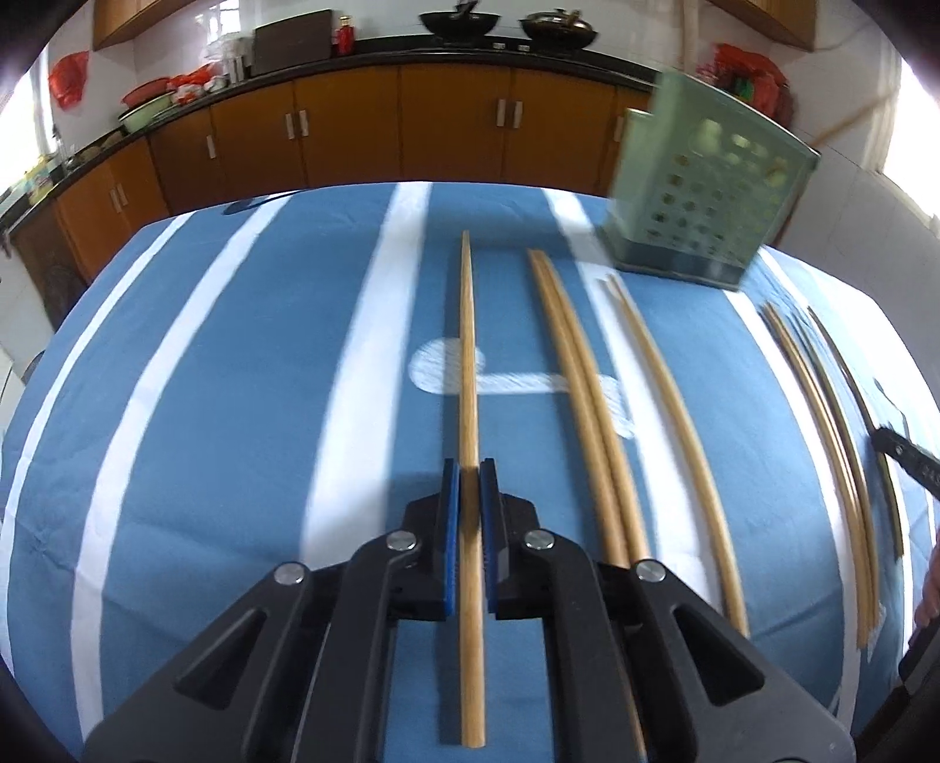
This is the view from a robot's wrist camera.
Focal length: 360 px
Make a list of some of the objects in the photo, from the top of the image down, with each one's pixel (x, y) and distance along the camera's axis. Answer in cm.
1. wooden cabinet: [626, 99], 90.8 cm
2. wooden cabinet: [452, 115], 100.3 cm
3. wooden cabinet: [348, 120], 97.8 cm
4. wooden cabinet: [257, 132], 93.9 cm
5. wooden cabinet: [556, 134], 105.9 cm
6. green plastic basket: [704, 178], 16.2 cm

